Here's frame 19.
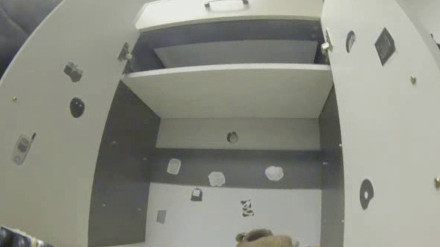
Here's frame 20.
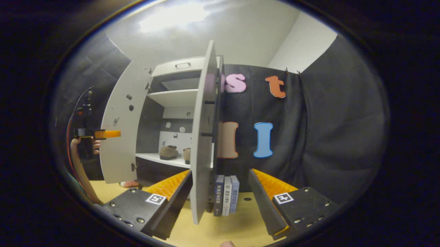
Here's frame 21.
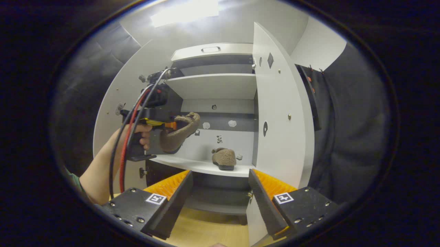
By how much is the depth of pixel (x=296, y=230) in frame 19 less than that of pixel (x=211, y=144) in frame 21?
10.9 centimetres
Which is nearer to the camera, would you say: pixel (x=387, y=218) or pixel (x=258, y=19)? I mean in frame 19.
pixel (x=387, y=218)
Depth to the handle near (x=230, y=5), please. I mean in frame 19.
approx. 57.7 centimetres
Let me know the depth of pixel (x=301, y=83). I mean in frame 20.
approx. 86.4 centimetres
